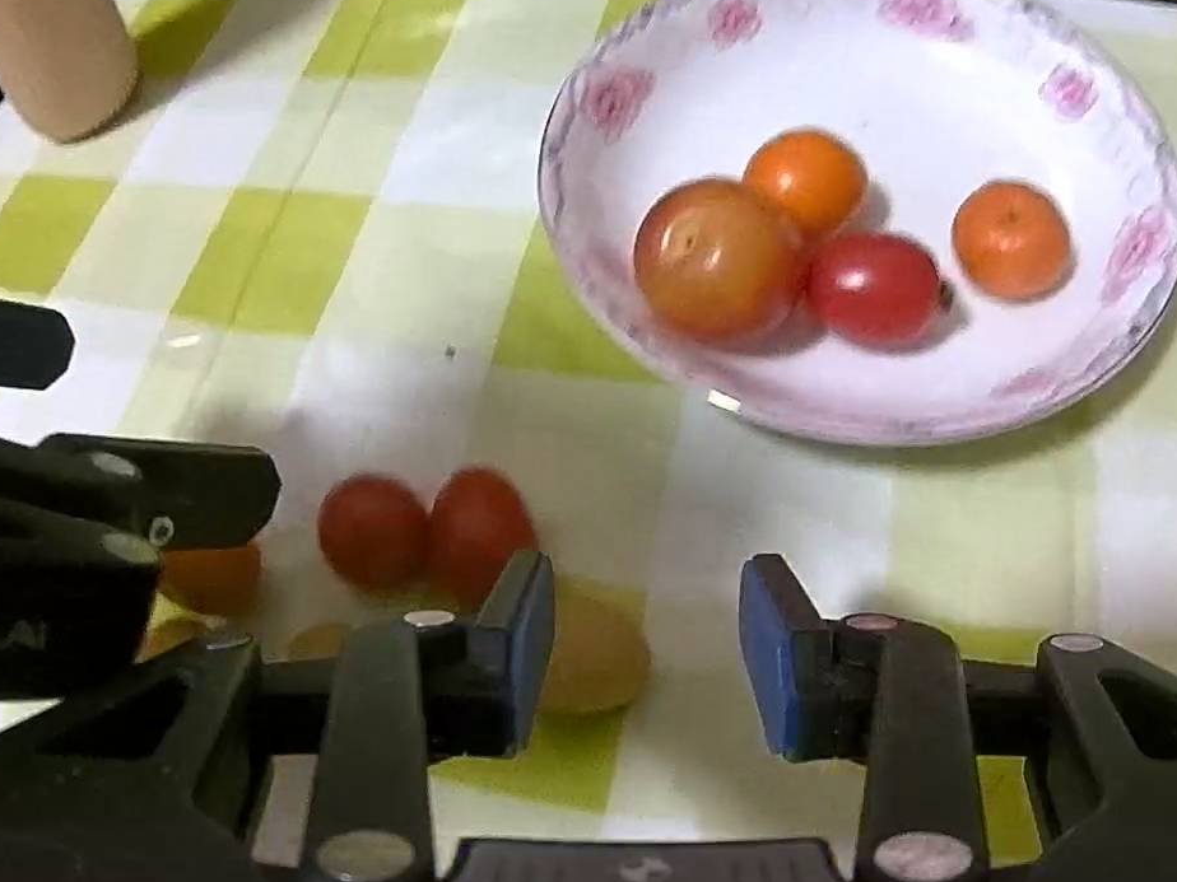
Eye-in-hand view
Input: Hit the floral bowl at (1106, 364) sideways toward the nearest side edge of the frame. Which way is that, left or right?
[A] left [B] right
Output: [B]
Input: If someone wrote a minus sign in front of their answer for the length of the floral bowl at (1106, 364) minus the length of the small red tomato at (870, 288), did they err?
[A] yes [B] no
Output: [A]
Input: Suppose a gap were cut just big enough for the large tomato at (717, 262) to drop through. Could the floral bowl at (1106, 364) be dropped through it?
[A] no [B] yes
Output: [A]
